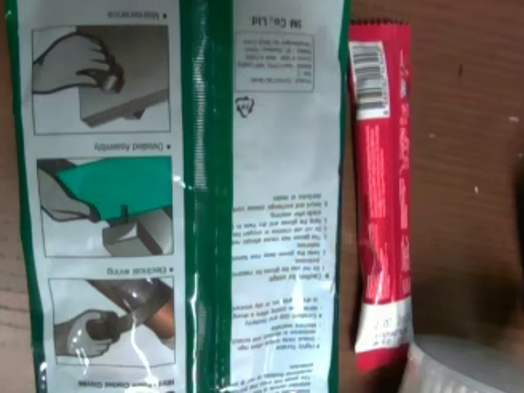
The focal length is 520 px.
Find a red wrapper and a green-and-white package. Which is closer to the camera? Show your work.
Red wrapper: at (381, 40), depth ≈ 22.1 cm
Green-and-white package: at (181, 67), depth ≈ 19.4 cm
Comparison: 19.4 < 22.1
Closer to the camera: green-and-white package
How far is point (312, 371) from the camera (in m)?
0.24
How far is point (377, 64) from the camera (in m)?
0.22
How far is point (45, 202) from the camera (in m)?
0.20
